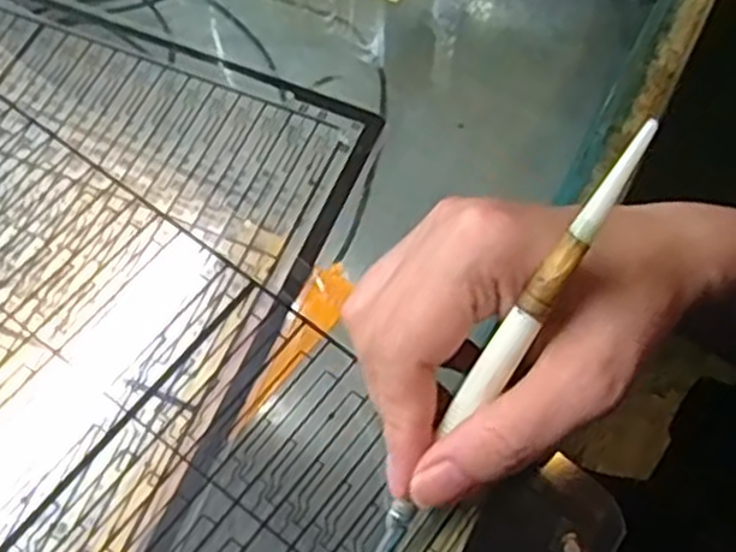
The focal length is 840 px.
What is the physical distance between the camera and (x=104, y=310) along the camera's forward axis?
0.289 m

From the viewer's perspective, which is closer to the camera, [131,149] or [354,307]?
[354,307]

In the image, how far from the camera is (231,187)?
314 millimetres

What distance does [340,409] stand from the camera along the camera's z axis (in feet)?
0.908

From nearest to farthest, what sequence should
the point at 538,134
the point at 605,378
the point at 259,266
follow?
the point at 605,378
the point at 259,266
the point at 538,134

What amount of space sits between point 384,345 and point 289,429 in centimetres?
5.8

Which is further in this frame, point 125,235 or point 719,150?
point 719,150

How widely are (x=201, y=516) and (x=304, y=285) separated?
0.085 m

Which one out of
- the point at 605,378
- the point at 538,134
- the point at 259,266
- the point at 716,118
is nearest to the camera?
the point at 605,378

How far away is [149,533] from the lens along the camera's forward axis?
259 mm

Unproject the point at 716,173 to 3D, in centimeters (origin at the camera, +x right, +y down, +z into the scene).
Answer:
(64.4, -18.9, 153.4)

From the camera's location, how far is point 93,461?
0.267 m

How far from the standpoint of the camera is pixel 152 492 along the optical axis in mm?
264

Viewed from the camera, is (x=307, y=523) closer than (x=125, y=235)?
Yes

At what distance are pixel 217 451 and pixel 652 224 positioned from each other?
0.515ft

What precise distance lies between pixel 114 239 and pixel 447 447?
14.6cm

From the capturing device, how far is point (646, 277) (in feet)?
0.803

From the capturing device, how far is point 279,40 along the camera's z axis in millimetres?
581

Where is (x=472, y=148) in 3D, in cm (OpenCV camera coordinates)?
(6.8, -8.4, 54.9)

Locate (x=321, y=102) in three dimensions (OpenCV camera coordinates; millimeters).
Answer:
(-18, -68, 330)

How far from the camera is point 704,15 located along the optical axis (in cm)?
37.0

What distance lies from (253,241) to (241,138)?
4.5cm

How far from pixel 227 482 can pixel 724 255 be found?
174 millimetres
